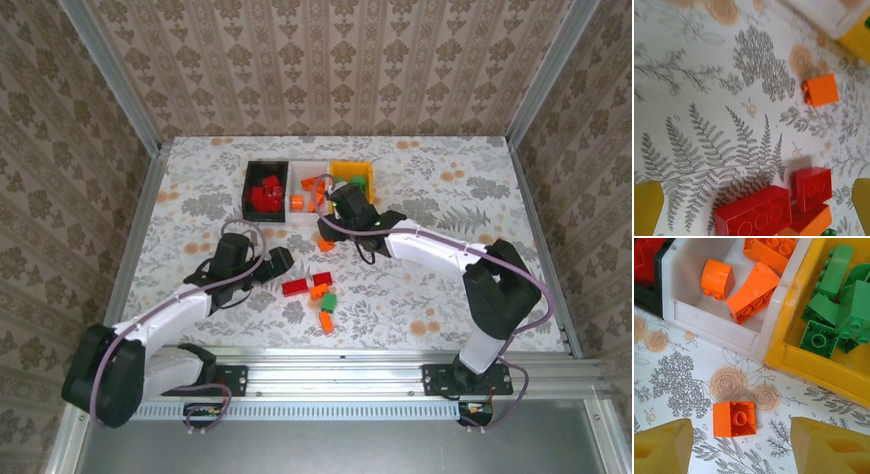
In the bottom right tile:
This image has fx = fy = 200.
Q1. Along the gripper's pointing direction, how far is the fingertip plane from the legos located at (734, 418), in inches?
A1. 2.8 inches

